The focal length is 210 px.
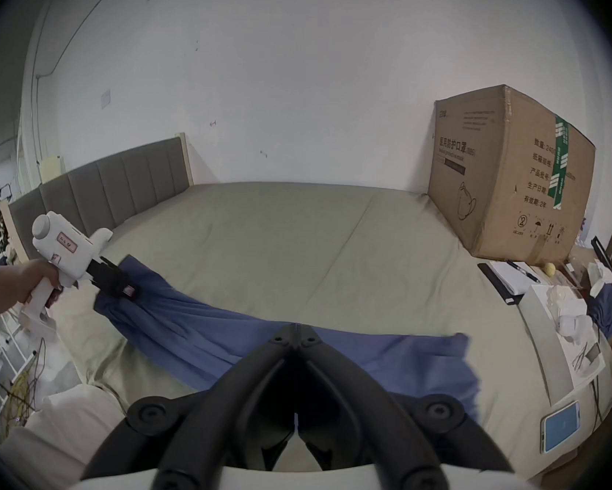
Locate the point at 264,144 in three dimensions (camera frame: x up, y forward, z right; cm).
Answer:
(56.9, 108.2, -23.1)

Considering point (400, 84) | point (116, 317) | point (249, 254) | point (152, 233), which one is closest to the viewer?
point (116, 317)

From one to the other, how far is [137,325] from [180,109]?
4.619ft

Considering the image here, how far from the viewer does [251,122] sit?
40.37 inches

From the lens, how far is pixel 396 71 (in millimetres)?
719

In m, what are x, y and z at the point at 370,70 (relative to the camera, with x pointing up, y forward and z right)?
(0.838, 0.749, 0.330)

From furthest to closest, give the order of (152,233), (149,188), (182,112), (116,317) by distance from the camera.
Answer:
(182,112) > (149,188) > (152,233) > (116,317)

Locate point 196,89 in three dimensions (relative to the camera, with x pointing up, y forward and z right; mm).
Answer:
(984, 951, -677)

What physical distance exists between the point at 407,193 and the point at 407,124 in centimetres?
35.5

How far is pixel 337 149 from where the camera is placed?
1011mm

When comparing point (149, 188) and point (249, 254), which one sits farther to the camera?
point (149, 188)

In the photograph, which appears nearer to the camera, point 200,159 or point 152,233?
point 152,233

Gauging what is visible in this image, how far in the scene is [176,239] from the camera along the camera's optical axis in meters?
0.608

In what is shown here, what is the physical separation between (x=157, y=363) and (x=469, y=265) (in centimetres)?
74.6

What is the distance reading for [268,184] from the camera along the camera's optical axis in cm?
111.9

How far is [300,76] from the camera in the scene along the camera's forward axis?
83.8cm

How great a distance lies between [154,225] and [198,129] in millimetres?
771

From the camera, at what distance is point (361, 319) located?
35.1 cm

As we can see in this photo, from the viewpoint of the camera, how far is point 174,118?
108.1 centimetres

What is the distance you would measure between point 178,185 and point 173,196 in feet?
0.274

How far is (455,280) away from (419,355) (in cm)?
25.4

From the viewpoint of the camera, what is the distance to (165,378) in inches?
9.28

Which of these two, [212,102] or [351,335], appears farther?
[212,102]
